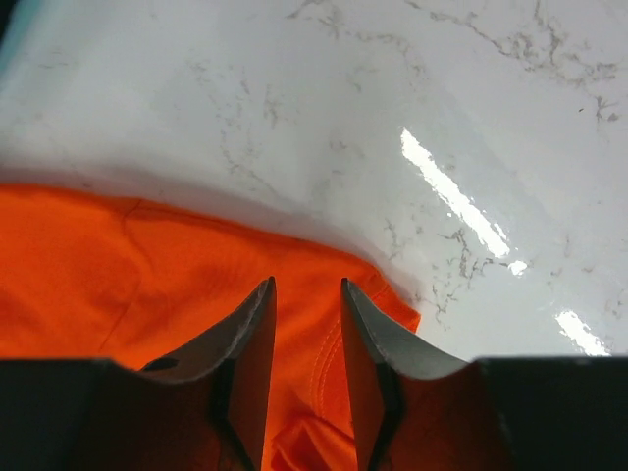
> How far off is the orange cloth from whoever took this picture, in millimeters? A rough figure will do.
Approximately 188 mm
